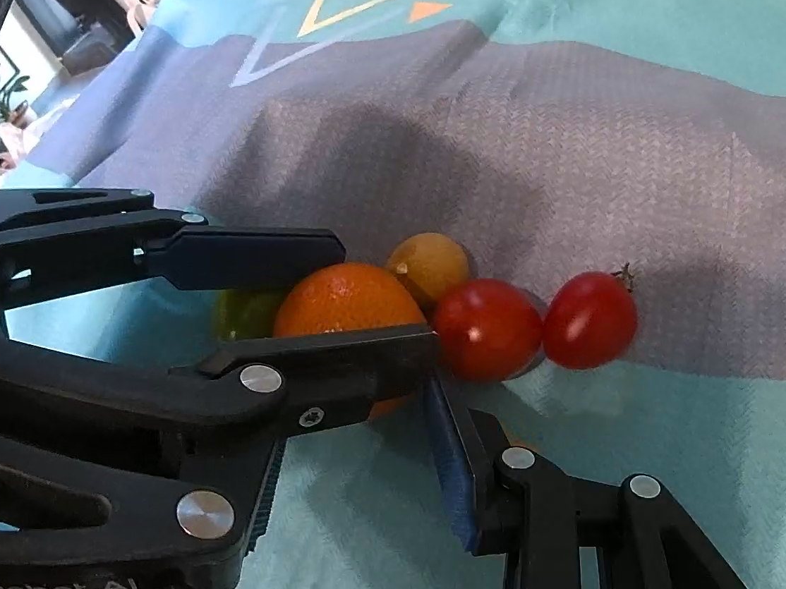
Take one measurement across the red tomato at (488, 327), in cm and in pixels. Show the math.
Actual size ≈ 3.0 cm
Edges: (470, 281), (508, 377)
Size in the image = √((508 − 470)² + (377 − 281)²) = 103 px
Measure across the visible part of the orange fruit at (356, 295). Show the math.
Actual size ≈ 3.5 cm
Edges: (283, 303), (406, 290)
Size in the image = √((406 − 283)² + (303 − 290)²) = 124 px
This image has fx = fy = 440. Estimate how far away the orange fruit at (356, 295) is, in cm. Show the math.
Depth = focal length × actual size ÷ size in the image = 440 × 3.5 ÷ 124 = 12.4 cm
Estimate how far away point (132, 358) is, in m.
0.146
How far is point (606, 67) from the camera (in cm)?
16.2
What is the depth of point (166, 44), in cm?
32.2
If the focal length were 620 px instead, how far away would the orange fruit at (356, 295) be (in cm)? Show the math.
Depth = focal length × actual size ÷ size in the image = 620 × 3.5 ÷ 124 = 17.5 cm
